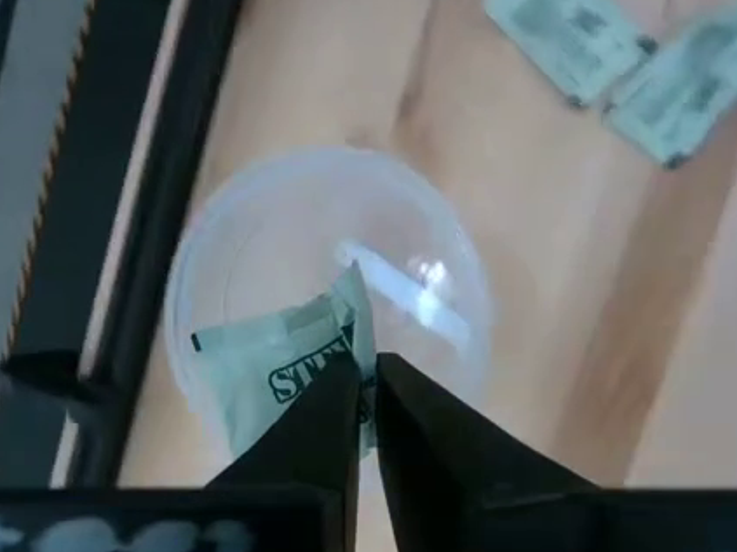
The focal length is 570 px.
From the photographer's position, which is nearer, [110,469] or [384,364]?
[384,364]

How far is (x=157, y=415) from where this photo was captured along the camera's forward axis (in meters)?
0.29

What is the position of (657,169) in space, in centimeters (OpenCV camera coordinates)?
(10.8, -4.0, 22.1)

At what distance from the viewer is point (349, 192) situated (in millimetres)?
258

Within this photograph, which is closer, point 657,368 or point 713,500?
point 713,500

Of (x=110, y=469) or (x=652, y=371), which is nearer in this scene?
(x=652, y=371)

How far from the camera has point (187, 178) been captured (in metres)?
0.28

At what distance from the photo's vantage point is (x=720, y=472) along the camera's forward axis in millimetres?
212

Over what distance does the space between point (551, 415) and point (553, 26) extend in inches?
6.09

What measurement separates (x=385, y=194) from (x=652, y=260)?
0.11m

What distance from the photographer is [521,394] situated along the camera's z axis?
0.23 metres

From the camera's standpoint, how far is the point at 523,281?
0.23 meters

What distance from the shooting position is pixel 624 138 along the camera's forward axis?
0.22m

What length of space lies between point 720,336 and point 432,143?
131 millimetres

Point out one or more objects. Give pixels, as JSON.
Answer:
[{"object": "green sachet", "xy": [281, 354]}]

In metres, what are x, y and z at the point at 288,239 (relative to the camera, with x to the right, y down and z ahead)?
(-0.039, -0.017, 0.268)

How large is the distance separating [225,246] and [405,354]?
10.5 cm

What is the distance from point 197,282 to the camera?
0.924 ft
